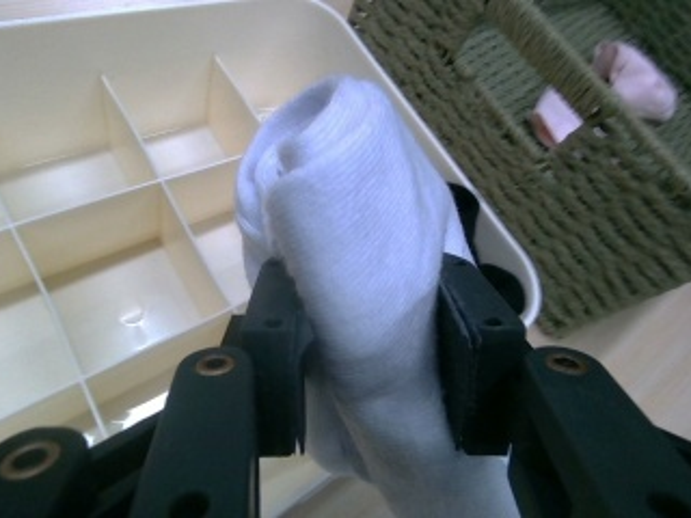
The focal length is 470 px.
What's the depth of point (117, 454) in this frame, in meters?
0.061 m
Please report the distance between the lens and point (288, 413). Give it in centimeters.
7.5 cm
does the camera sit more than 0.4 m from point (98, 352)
no
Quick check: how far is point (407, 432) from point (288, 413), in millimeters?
25 mm
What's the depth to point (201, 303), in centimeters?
21.4 cm
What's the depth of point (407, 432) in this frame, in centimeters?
8.7 cm
